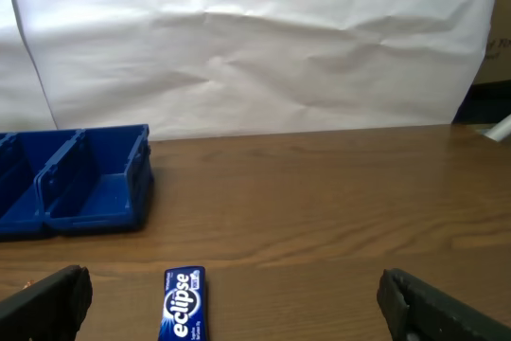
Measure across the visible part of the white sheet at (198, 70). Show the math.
Actual span ≈ 80.3 cm
Edge pixels: (40, 70), (478, 70)
Span in the image = 478 − 40 = 438 px
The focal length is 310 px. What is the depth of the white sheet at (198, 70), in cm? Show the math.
Distance = focal length × actual span ÷ span in the image = 310 × 80.3 ÷ 438 = 56.8 cm
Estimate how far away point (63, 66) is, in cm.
52.3
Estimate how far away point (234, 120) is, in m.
0.604
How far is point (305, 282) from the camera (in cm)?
30.4
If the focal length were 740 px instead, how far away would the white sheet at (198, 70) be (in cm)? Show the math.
Distance = focal length × actual span ÷ span in the image = 740 × 80.3 ÷ 438 = 135.7 cm
